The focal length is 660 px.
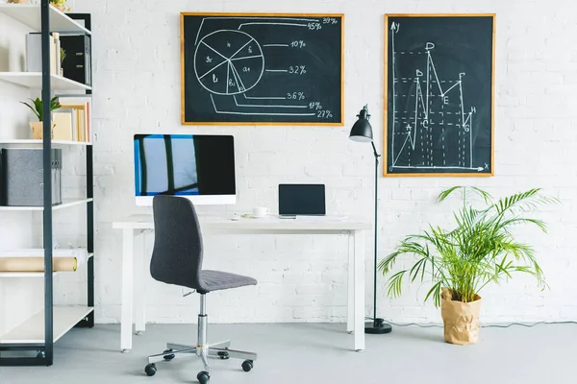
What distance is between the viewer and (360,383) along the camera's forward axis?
3.07 m

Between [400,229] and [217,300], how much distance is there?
4.11ft

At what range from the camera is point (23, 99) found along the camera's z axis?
386cm

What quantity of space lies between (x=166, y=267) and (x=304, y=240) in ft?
4.16

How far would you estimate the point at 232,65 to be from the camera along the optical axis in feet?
13.6

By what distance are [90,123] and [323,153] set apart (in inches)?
57.0

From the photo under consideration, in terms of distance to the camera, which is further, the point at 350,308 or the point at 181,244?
the point at 350,308

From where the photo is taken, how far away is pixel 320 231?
3.90 m

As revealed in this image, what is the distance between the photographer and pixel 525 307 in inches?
168

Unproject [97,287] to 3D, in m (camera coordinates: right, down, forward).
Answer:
(-1.21, 0.61, 4.22)

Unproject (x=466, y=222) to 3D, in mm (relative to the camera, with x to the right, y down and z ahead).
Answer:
(1127, 191, 4195)

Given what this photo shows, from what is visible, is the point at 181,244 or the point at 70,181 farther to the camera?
the point at 70,181

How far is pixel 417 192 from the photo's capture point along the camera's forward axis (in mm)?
4242

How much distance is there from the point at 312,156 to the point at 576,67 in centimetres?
176

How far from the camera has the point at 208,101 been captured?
416 centimetres

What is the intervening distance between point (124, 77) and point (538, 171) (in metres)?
2.68

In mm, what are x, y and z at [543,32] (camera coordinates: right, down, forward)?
(1611, -1010, 4191)

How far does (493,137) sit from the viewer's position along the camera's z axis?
4.20 meters

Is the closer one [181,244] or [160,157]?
[181,244]

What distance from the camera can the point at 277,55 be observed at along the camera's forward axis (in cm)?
416

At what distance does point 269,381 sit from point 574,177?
96.1 inches
